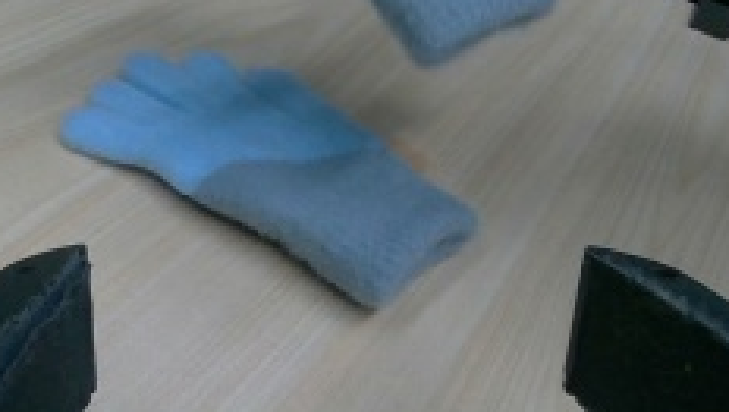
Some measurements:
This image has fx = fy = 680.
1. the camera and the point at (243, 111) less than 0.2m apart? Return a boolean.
false
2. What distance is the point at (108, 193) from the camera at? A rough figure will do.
0.20m
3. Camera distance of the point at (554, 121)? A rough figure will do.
0.30m
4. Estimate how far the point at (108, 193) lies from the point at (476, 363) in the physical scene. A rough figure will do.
0.12m
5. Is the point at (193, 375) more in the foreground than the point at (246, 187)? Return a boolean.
true
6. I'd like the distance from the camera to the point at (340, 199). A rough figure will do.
0.20m
